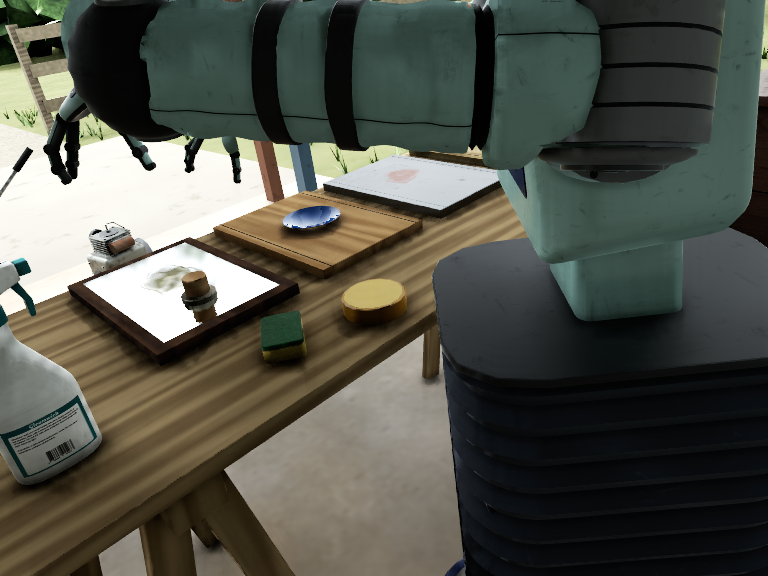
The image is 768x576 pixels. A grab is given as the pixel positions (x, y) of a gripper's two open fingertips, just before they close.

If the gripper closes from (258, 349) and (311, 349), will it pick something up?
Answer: Yes

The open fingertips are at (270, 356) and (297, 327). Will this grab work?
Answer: No

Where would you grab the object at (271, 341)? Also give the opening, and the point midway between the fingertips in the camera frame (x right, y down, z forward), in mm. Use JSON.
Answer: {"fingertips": [[258, 346], [310, 335]], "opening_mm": 84, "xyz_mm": [-158, 85, 940]}

